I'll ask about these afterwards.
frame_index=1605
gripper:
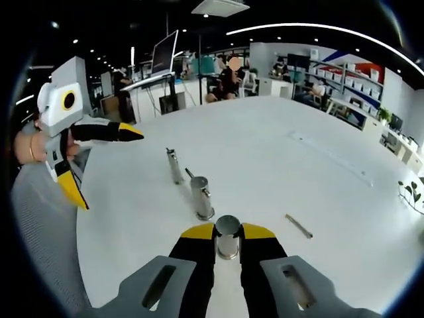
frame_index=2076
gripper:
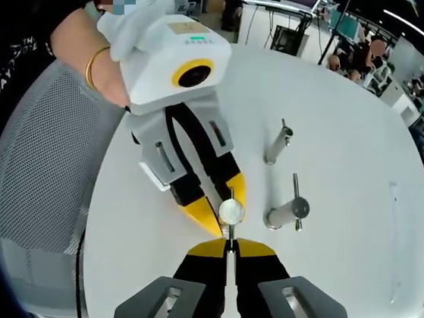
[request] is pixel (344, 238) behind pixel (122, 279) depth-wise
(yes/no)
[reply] Yes.
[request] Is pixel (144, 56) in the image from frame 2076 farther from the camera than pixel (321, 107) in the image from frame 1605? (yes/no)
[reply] No.
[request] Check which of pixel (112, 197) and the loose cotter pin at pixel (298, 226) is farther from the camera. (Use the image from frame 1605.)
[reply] pixel (112, 197)
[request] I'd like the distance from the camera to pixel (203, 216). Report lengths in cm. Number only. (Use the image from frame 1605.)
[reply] 17.3
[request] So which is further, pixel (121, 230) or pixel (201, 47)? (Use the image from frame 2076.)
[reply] pixel (121, 230)
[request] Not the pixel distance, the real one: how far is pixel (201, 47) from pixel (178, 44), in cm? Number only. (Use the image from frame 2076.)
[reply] 1.4
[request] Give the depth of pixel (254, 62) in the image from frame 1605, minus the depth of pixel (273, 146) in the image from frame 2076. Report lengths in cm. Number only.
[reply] 425.3
